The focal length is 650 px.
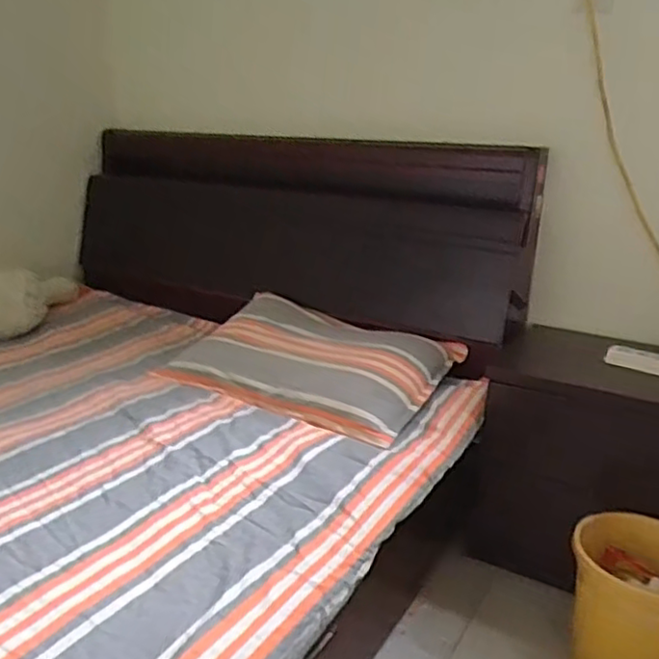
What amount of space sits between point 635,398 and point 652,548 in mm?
313

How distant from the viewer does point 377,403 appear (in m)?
1.425

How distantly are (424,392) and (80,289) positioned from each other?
4.187 ft

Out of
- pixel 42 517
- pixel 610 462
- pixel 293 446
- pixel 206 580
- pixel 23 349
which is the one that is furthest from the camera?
pixel 23 349

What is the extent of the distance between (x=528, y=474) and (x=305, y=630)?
789mm

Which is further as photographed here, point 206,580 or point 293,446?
point 293,446

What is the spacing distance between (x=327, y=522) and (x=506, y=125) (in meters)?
1.197

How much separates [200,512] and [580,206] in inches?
44.30

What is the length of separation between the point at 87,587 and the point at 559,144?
4.619 feet

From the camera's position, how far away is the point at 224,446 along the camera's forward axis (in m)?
1.251

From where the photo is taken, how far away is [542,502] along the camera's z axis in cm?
147.1

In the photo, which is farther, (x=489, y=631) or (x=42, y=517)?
(x=489, y=631)

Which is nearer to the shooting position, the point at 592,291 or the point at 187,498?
the point at 187,498

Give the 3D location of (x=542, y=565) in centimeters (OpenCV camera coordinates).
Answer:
(48.0, 52.9, 145.9)

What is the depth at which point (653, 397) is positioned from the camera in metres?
1.379

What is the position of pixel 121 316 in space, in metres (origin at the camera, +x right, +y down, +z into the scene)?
(-0.679, -0.043, 2.123)

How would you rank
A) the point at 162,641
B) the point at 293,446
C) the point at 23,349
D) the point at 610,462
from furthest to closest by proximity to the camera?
the point at 23,349 > the point at 610,462 > the point at 293,446 > the point at 162,641

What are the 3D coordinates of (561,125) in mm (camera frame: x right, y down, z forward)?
(567, -499, 1589)

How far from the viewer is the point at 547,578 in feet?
4.789

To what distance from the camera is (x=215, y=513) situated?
1.040 metres

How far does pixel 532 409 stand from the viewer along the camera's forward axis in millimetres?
1491

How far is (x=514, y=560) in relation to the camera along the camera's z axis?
1.496 m

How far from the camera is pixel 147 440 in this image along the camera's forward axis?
1.246 metres
